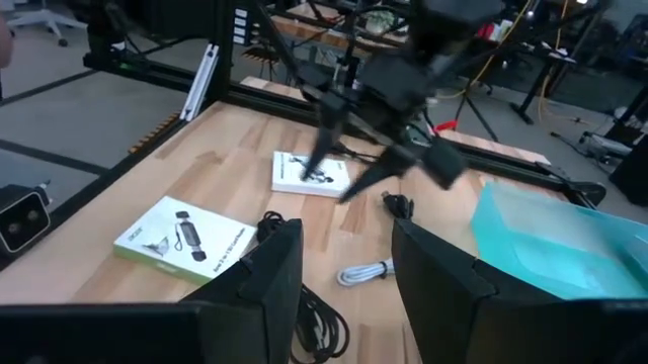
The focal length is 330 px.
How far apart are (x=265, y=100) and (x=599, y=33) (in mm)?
4938

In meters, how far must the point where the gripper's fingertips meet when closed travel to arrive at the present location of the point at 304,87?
0.252

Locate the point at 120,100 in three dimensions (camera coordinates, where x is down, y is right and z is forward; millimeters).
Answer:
(-600, -1501, 2455)

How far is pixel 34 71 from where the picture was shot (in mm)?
2552

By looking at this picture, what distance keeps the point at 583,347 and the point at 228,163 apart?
0.492 meters

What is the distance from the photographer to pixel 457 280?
0.218 ft

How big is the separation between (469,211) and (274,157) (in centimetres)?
31.9

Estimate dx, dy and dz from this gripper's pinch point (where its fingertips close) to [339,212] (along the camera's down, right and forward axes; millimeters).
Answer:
(24, 12, 347)

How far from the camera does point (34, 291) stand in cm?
27.7

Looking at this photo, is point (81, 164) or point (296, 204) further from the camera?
point (81, 164)

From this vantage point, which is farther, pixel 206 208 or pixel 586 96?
pixel 586 96

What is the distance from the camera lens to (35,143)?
6.060 ft

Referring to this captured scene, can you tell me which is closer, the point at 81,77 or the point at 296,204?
the point at 296,204

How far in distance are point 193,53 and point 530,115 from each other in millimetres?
3779

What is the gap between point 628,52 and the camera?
385.8 centimetres

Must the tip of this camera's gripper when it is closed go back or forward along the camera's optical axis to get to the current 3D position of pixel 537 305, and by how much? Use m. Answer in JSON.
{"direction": "back", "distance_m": 0.064}

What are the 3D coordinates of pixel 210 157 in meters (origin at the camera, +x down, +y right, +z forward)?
(-0.036, -0.169, 0.499)

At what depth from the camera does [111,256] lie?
32.2cm

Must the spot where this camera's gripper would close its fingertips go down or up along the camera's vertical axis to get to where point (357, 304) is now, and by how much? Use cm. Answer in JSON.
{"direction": "down", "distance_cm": 10.7}

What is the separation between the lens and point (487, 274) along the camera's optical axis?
0.069 m

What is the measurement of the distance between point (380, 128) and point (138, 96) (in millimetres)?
2773

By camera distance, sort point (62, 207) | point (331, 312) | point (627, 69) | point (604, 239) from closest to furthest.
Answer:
1. point (331, 312)
2. point (62, 207)
3. point (604, 239)
4. point (627, 69)

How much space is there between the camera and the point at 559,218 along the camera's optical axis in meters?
0.494

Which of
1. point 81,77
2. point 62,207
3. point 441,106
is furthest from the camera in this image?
point 441,106

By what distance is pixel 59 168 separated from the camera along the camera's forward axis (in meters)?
1.718

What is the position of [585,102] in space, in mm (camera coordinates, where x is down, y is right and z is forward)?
(-1004, 3349, 4201)

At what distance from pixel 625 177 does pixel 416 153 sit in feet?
10.954
